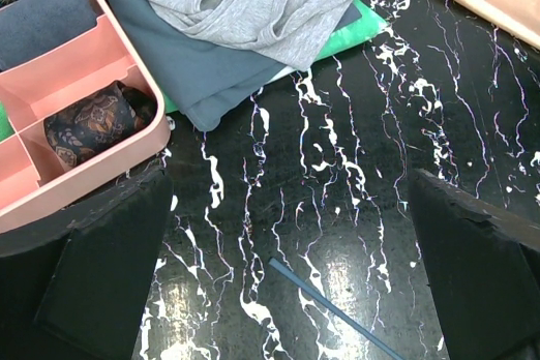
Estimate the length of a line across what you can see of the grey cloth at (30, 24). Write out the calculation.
Actual size: about 5.0 cm
Edges: (18, 0), (45, 53)
Apparent size = sqrt((45 - 18)^2 + (53 - 0)^2) = 59 px
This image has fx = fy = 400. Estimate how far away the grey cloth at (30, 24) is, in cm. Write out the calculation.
Depth = focal length * actual size / apparent size = 400 * 5.0 / 59 = 33.9 cm
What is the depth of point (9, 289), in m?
0.062
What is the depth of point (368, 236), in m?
0.402
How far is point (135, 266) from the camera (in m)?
0.113
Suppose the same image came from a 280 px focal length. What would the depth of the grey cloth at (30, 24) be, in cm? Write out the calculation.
Depth = focal length * actual size / apparent size = 280 * 5.0 / 59 = 23.7 cm
